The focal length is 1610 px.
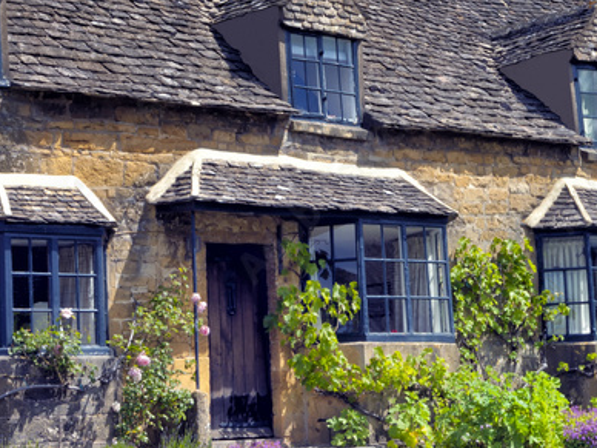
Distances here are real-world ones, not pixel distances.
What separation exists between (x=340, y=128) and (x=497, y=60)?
4.00m

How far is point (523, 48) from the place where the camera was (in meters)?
22.7

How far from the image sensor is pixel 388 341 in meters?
19.3

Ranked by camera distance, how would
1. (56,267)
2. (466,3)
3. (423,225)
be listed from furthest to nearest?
(466,3)
(423,225)
(56,267)

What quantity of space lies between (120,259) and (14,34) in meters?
2.68

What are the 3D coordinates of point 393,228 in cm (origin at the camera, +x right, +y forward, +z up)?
(115, 1967, -6)

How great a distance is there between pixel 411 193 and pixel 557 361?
3395 mm

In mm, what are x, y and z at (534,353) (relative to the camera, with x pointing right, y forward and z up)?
(3136, 21264, -1725)

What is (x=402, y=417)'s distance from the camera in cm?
1844

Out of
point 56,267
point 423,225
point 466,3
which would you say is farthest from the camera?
point 466,3

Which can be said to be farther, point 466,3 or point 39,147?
point 466,3

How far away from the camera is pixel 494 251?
2105 cm

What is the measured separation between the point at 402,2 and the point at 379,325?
5.65 meters

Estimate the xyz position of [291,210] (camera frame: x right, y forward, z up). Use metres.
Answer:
(-0.08, 18.48, 0.16)

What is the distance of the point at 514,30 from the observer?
921 inches

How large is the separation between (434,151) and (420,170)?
0.35m

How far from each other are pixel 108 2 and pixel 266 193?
10.1 feet

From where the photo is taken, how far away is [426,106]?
67.9 feet

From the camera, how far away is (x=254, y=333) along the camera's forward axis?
63.3 feet

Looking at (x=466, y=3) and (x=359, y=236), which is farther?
(x=466, y=3)

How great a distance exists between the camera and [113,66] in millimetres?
18089

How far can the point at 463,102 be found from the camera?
2130 centimetres
